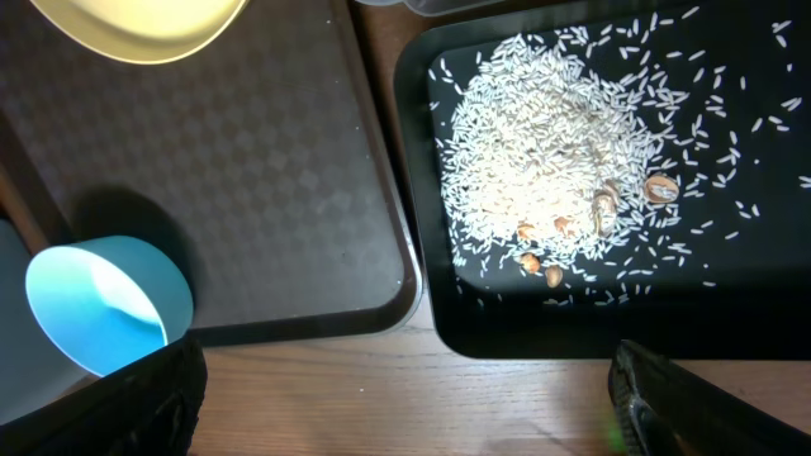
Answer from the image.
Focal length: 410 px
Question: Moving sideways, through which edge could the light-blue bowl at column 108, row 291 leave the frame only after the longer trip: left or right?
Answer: Right.

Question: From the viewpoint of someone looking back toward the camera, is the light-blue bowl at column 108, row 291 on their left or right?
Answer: Right.

